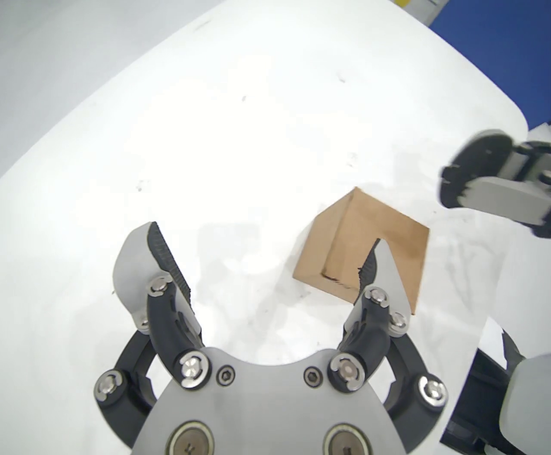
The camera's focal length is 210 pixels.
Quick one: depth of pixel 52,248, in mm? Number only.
196
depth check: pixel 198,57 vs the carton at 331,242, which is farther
pixel 198,57
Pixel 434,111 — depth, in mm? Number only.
328
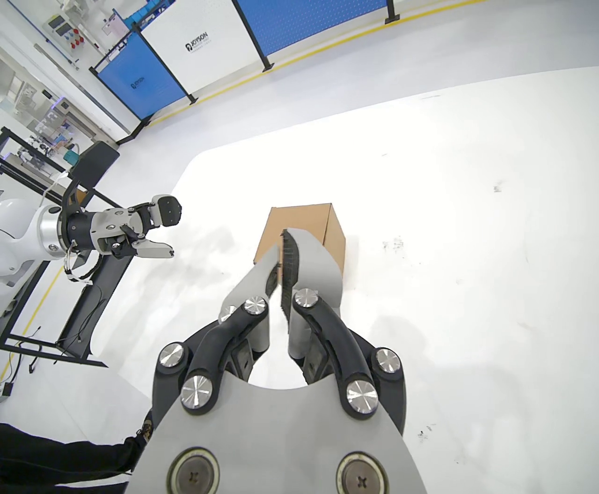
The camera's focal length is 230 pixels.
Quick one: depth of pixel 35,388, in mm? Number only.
1593
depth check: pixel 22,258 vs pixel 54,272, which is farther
pixel 54,272
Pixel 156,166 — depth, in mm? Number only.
2539
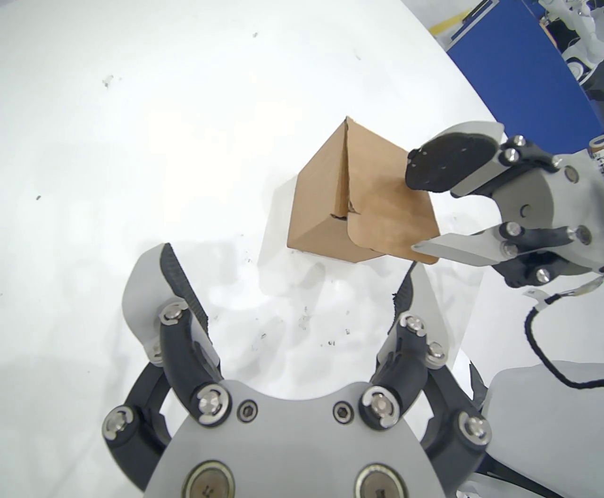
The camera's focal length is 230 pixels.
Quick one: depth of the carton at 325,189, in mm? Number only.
158
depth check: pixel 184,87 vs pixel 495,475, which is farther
pixel 495,475
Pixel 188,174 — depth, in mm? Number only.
189
